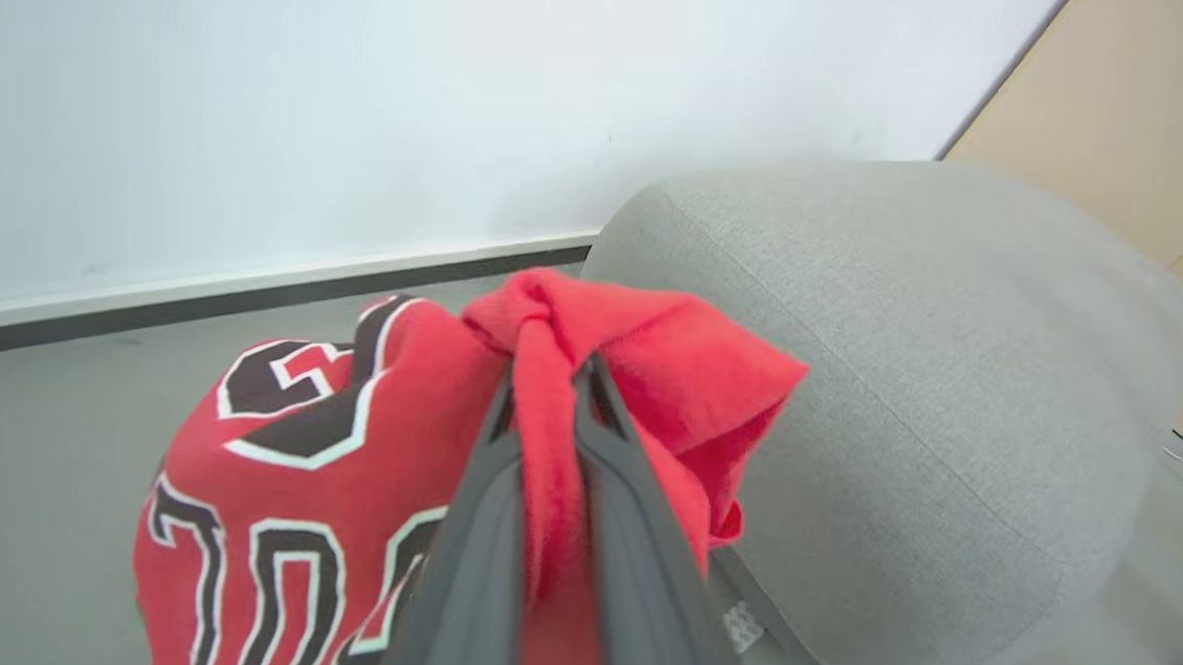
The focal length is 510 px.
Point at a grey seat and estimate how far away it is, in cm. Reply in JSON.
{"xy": [920, 342], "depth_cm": 44.5}
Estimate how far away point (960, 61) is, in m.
1.159
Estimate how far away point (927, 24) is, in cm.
98.9
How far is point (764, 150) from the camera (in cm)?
103.1
